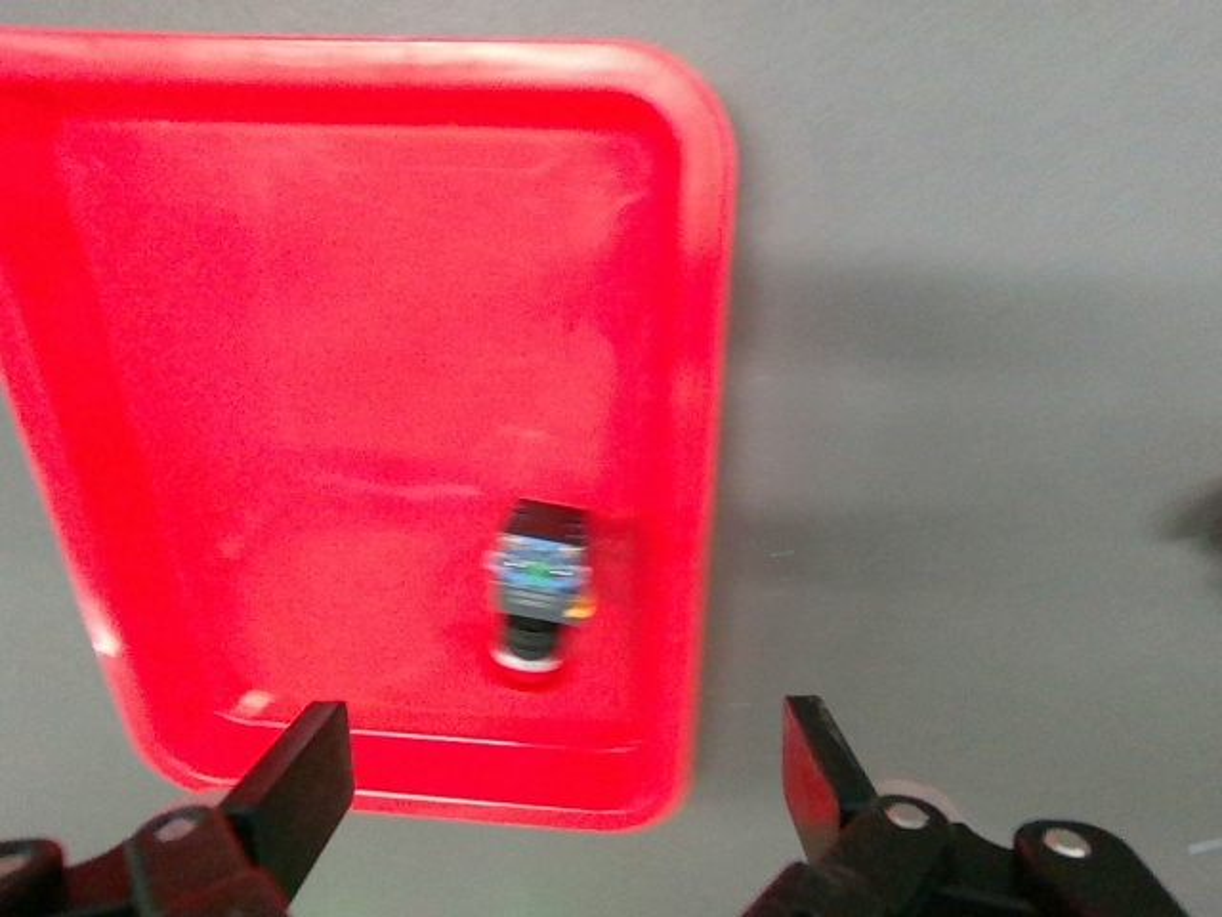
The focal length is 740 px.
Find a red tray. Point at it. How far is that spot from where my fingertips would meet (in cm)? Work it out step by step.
Where the fingertips would meet: at (570, 746), depth ≈ 16.4 cm
Red tray: at (697, 381), depth ≈ 26.1 cm
Ahead = object depth - fingertip depth = 26.1 - 16.4 = 9.7 cm
Right of the fingertips ≈ 3.9 cm
Down from the fingertips ≈ -9.2 cm
Distance = √(ahead² + right² + down²) = √(9.7² + 3.9² + (-9.2)²) = 13.9 cm
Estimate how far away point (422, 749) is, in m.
0.376
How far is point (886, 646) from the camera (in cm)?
33.5
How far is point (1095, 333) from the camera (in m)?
0.268
